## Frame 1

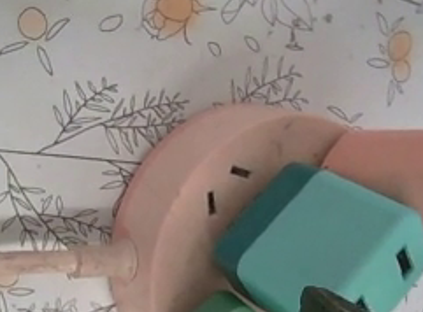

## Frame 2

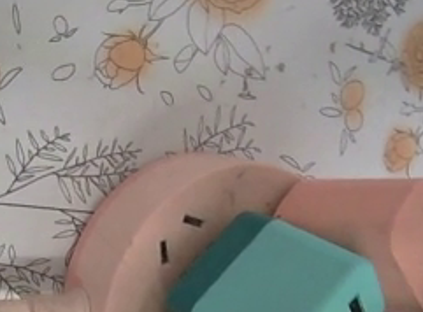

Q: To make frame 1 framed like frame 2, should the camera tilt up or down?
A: up
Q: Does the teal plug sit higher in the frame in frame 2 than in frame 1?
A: no
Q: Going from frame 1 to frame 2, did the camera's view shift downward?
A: no
